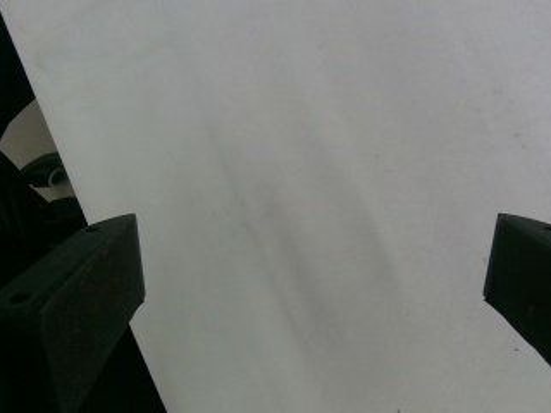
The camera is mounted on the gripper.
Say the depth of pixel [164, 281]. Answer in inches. about 7.1 inches
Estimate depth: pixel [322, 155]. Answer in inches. about 6.8 inches
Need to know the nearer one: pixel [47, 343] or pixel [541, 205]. pixel [47, 343]
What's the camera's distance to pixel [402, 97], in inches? about 6.7 inches
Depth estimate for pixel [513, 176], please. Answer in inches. about 6.5 inches
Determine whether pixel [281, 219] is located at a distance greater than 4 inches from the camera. yep
